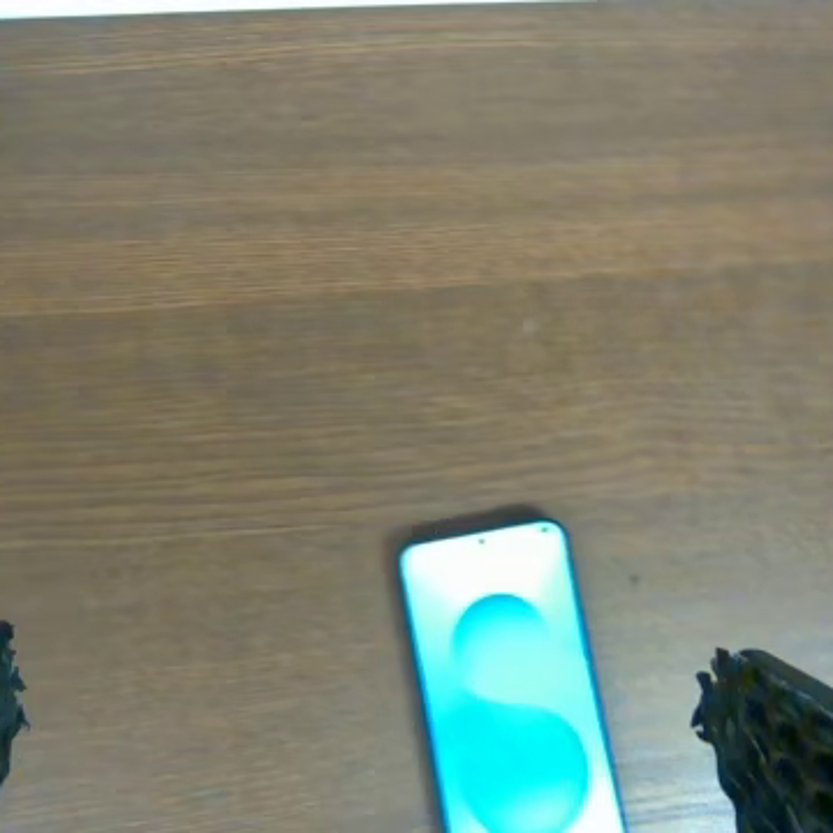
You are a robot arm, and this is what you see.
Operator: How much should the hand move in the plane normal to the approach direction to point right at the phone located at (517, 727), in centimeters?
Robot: 6.0 cm to the right / 18.4 cm down
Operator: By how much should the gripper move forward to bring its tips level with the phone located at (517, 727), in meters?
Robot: ~0.156 m
